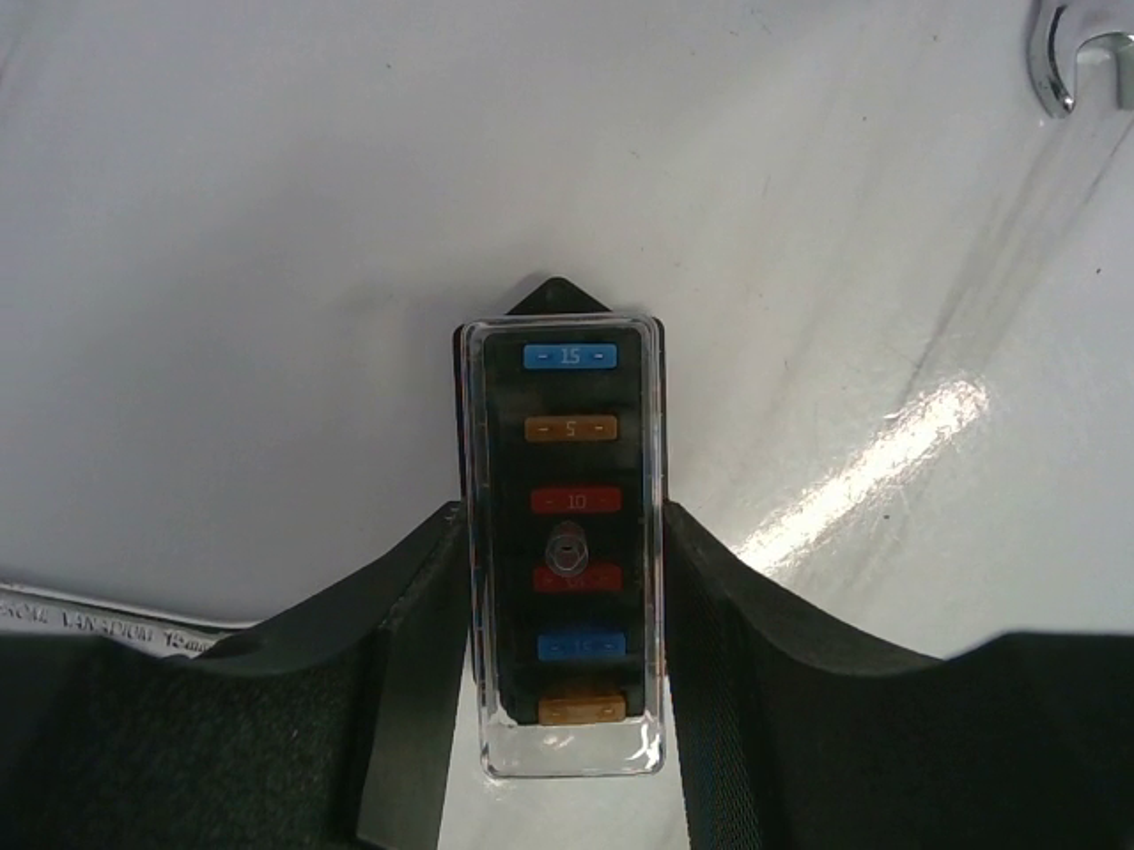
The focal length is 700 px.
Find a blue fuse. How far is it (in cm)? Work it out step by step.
Pixel: (564, 355)
Edge pixels: (523, 356), (617, 356)
Apparent size = 617 - 523 = 94 px
True size ≈ 2.0 cm
Depth = focal length * true size / apparent size = 700 * 2.0 / 94 = 14.9 cm
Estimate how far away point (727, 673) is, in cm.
8.3
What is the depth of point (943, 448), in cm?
19.2
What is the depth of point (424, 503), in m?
0.18
